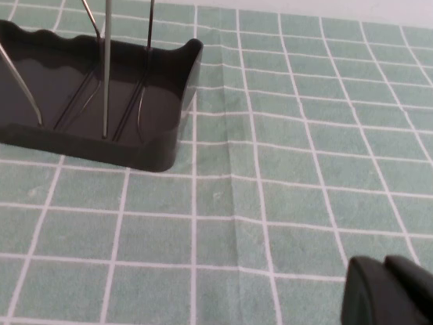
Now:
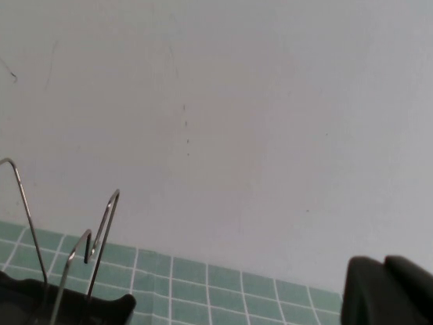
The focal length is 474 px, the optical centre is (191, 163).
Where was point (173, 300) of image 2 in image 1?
[244, 50]
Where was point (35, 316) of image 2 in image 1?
[95, 74]
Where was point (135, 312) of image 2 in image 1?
[203, 63]
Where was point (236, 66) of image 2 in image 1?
out of view
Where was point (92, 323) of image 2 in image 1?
[157, 76]
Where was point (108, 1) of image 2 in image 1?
out of view
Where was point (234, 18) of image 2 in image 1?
out of view
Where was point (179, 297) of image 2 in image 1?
[251, 48]
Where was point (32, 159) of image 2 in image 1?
out of view
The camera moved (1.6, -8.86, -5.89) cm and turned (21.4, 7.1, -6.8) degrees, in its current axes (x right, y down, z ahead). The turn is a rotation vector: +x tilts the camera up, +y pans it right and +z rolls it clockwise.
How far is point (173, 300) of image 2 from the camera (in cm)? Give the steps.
Match in image 1: (244, 50)
Lens distortion: small
With the camera's turn undone = (244, 50) rotated by (-21.4, -7.1, 6.8) degrees = (186, 233)
Parallax in y = 233 - 300 = -67 px
Pixels from centre = 233 - 163 = 70 px
Depth = (focal length · move down - pixels from centre · move ahead) / parallax = (474 · (-8.86) - 70 · (-5.89)) / (-67) = (-4199.64 - (-412.3)) / (-67) = -3787.34 / (-67) = 56.5 cm
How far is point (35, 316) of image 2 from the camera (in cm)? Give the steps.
Match in image 1: (95, 74)
Lens distortion: small
With the camera's turn undone = (95, 74) rotated by (-21.4, -7.1, 6.8) degrees = (33, 238)
Parallax in y = 238 - 316 = -78 px
Pixels from centre = 238 - 163 = 75 px
Depth = (focal length · move down - pixels from centre · move ahead) / parallax = (474 · (-8.86) - 75 · (-5.89)) / (-78) = (-4199.64 - (-441.75)) / (-78) = -3757.89 / (-78) = 48.2 cm
